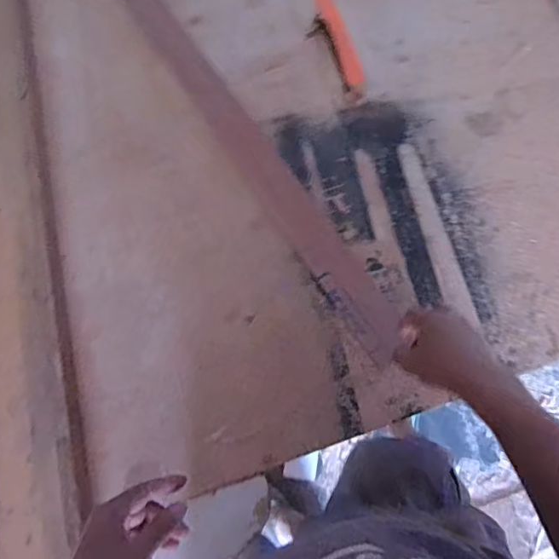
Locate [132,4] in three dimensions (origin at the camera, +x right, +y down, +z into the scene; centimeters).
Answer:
(-25.6, -48.0, 79.4)

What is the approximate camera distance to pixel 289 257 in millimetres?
685

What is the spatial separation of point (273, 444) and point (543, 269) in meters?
0.439

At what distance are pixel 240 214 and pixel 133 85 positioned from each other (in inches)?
11.02

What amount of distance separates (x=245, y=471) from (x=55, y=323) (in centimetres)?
30.9

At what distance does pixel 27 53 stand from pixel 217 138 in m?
0.348

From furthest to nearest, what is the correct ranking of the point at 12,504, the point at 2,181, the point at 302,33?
1. the point at 302,33
2. the point at 2,181
3. the point at 12,504

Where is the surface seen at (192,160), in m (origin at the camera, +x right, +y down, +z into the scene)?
(-0.132, -0.185, 0.725)

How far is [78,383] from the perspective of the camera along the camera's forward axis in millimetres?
651

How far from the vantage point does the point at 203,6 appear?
790mm

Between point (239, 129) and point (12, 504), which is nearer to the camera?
point (12, 504)

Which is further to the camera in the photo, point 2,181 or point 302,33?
point 302,33

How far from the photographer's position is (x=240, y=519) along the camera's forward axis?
630mm

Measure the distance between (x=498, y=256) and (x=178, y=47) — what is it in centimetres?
60.6

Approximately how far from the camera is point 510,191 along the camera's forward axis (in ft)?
2.281

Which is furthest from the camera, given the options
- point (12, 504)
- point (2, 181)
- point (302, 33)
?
point (302, 33)

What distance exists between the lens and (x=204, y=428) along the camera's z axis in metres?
0.649

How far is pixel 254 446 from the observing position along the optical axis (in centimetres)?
64.5

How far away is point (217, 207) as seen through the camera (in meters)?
0.709

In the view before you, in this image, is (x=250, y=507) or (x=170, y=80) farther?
(x=170, y=80)

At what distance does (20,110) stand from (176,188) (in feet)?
0.862

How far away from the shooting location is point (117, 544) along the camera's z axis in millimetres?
470

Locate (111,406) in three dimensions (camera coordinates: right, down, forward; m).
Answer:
(-0.211, 0.154, 0.652)
